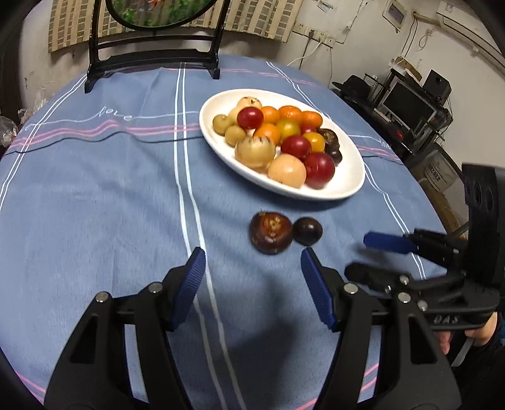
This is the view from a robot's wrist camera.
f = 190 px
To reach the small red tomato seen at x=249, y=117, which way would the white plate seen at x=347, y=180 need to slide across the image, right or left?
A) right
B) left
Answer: B
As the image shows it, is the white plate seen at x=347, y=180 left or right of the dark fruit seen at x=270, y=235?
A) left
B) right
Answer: B
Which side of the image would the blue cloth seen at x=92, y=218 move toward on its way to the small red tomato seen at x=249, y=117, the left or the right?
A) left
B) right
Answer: B
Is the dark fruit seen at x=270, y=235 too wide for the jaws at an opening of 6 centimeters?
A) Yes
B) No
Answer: B
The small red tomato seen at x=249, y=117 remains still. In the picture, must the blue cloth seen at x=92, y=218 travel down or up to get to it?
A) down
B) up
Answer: B
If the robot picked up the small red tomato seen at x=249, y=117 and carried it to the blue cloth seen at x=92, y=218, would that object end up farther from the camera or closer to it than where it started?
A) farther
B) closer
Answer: B
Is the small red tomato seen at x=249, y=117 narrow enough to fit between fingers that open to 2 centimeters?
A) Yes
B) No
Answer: B
